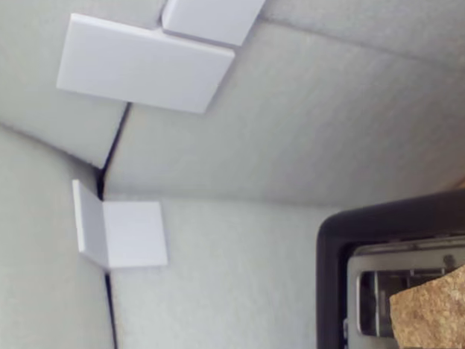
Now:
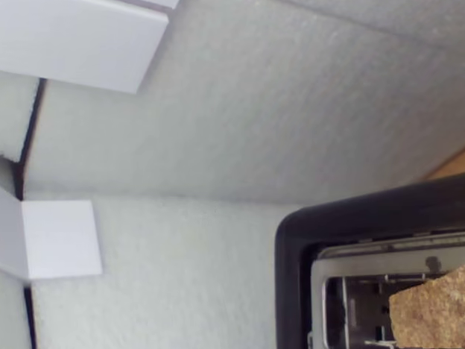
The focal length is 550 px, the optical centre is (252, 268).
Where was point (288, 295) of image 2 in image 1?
[328, 286]
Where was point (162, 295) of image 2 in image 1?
[218, 285]
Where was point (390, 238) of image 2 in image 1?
[415, 238]
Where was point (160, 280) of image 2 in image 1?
[216, 271]
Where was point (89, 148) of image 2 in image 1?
[161, 158]
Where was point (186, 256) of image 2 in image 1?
[238, 251]
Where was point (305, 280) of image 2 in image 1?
[342, 274]
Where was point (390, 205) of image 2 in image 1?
[417, 211]
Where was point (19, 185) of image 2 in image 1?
[101, 188]
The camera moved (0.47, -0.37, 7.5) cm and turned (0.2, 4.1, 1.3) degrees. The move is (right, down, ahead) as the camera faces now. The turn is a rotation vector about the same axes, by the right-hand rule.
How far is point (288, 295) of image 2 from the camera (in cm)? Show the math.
In image 1: (328, 286)
Lens distortion: small
With the camera's turn undone = (328, 286) rotated by (-0.2, -4.1, -1.3) degrees = (289, 287)
Parallax in y = 287 − 295 = -8 px, too small to triangulate
Depth by eye ≈ 44.1 cm
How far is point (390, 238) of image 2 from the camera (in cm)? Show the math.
In image 1: (415, 238)
Lens distortion: small
With the camera's turn undone = (415, 238) rotated by (-0.2, -4.1, -1.3) degrees = (372, 237)
Parallax in x = 372 − 390 = -18 px
Pixels from centre = 372 − 252 = 120 px
Depth = (focal length × move right − pixels from centre × move ahead) / parallax = (550 × 0.47 − 120 × 7.5) / (-18) = (258.5 − 900) / (-18) = -641.5 / (-18) = 35.6 cm
